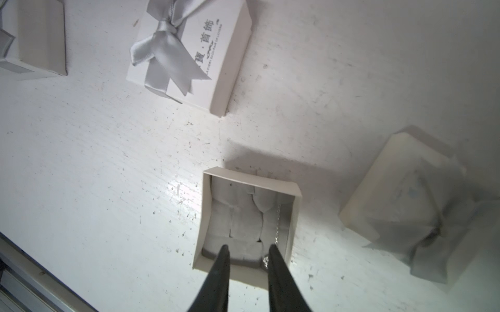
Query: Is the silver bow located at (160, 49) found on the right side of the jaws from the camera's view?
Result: No
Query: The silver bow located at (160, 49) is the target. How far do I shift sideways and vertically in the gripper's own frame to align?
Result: 0.062 m to the left, 0.094 m up
